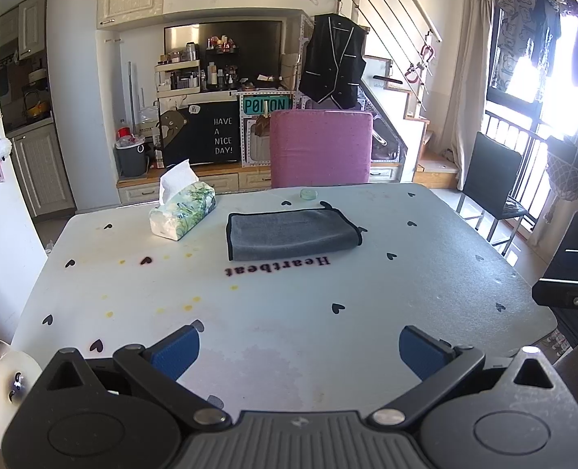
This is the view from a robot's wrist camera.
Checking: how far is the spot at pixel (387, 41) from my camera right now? I'd say 1905mm.
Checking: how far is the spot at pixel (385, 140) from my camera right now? I'd say 2431mm.
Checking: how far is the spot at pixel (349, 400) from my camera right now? I'd say 387mm.
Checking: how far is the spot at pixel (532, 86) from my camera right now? I'd say 1772mm.
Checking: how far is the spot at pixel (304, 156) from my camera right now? I'd say 2089mm.
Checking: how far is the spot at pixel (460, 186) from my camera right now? I'd say 2767mm.
